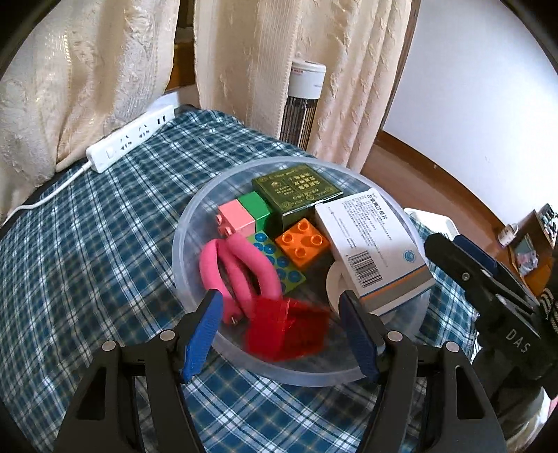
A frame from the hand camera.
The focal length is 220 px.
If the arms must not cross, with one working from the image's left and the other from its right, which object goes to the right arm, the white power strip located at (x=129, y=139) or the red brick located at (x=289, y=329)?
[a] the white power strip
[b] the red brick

[b] the red brick

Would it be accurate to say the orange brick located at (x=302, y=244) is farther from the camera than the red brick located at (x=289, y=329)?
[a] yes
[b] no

[a] yes

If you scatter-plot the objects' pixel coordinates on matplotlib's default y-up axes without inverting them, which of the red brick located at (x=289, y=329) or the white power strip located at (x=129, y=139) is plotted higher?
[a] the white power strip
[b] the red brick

[b] the red brick

